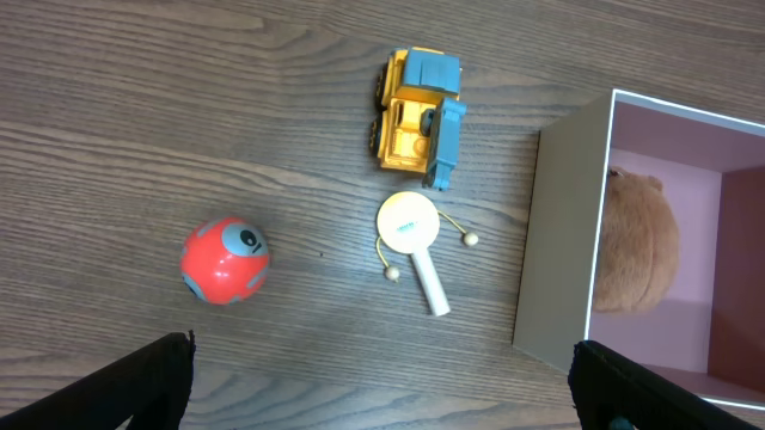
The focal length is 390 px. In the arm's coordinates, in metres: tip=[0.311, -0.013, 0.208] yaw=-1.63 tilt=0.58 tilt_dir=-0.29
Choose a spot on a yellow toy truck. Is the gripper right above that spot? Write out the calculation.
Yellow toy truck: at (418, 123)
Spot straight below the gripper: (342, 287)
Gap right in the picture ≈ 0.048 m
Gap up in the picture ≈ 0.117 m
Picture right, in the arm's axes = (cos(yaw), sin(yaw)) = (cos(-1.63), sin(-1.63)) = (-0.059, -0.998)
Picture up, in the arm's axes = (-sin(yaw), cos(yaw)) = (0.998, -0.059)
Move = gap right × picture right + gap up × picture up = 0.048 × (-0.059, -0.998) + 0.117 × (0.998, -0.059) = (0.114, -0.055) m
Target = tip + move = (0.311, -0.013) + (0.114, -0.055) = (0.425, -0.068) m
Length of the move = √(0.114² + (-0.055)²) = 0.127 m
Lined up (within 0.02 m)? 0.127 ≥ 0.02, so no
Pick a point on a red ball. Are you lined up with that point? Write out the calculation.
Red ball: at (224, 257)
Spot straight below the gripper: (342, 287)
Gap right in the picture ≈ -0.078 m
Gap up in the picture ≈ 0.022 m
Picture right, in the arm's axes = (cos(yaw), sin(yaw)) = (cos(-1.63), sin(-1.63)) = (-0.059, -0.998)
Picture up, in the arm's axes = (-sin(yaw), cos(yaw)) = (0.998, -0.059)
Move = gap right × picture right + gap up × picture up = -0.078 × (-0.059, -0.998) + 0.022 × (0.998, -0.059) = (0.027, 0.077) m
Target = tip + move = (0.311, -0.013) + (0.027, 0.077) = (0.338, 0.064) m
Length of the move = √(0.027² + 0.077²) = 0.082 m
Lined up (within 0.02 m)? 0.082 ≥ 0.02, so no
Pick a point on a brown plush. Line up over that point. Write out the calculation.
Brown plush: at (638, 252)
Spot straight below the gripper: (342, 287)
Gap right in the picture ≈ 0.194 m
Gap up in the picture ≈ 0.028 m
Picture right, in the arm's axes = (cos(yaw), sin(yaw)) = (cos(-1.63), sin(-1.63)) = (-0.059, -0.998)
Picture up, in the arm's axes = (-sin(yaw), cos(yaw)) = (0.998, -0.059)
Move = gap right × picture right + gap up × picture up = 0.194 × (-0.059, -0.998) + 0.028 × (0.998, -0.059) = (0.016, -0.195) m
Target = tip + move = (0.311, -0.013) + (0.016, -0.195) = (0.327, -0.208) m
Length of the move = √(0.016² + (-0.195)²) = 0.196 m
Lined up to begin with (within 0.02 m)? 0.196 ≥ 0.02, so no
